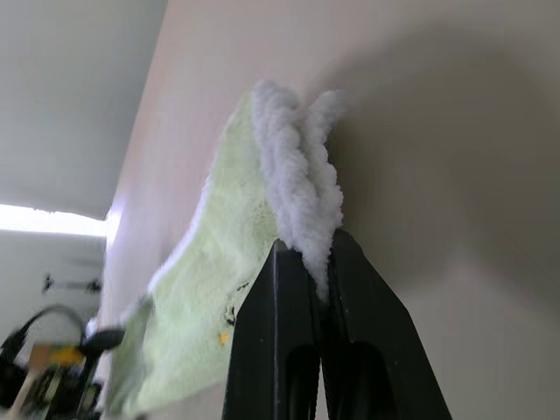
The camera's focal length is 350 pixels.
* **the surface at [482, 244] camera distance:** 9.3 cm
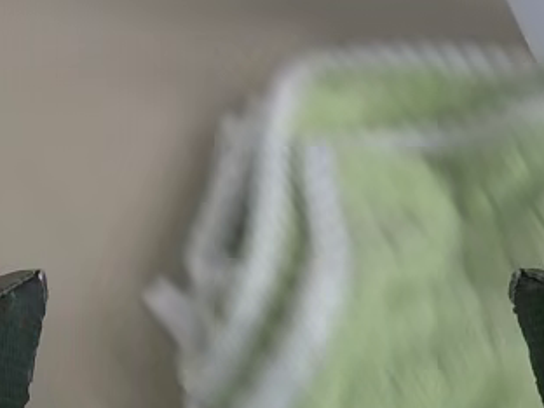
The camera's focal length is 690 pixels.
* **the surface at [380, 131] camera distance:** 27.6 cm
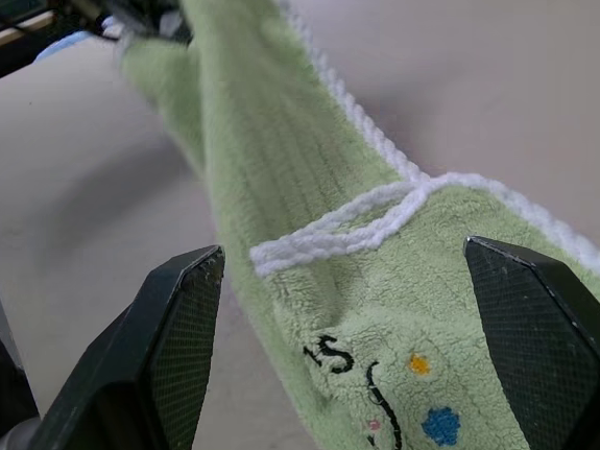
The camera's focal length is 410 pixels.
* **the surface at [453, 192] camera distance:** 19.7 cm
